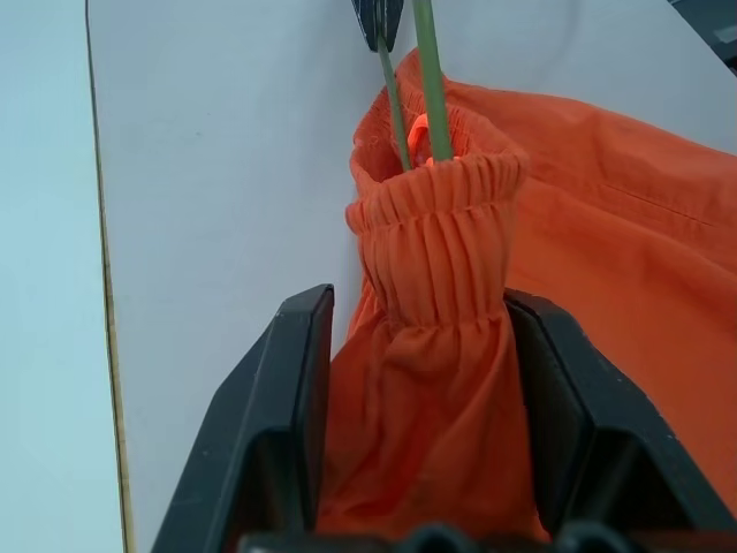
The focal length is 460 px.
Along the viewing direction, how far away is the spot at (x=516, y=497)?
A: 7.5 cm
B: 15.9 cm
A: 7.5 cm
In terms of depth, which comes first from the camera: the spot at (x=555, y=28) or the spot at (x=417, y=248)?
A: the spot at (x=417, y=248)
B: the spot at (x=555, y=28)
A: the spot at (x=417, y=248)
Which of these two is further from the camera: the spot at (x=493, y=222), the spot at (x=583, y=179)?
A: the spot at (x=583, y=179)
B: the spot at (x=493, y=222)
A: the spot at (x=583, y=179)
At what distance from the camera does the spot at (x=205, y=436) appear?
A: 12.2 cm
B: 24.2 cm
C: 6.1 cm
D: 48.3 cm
C: 6.1 cm
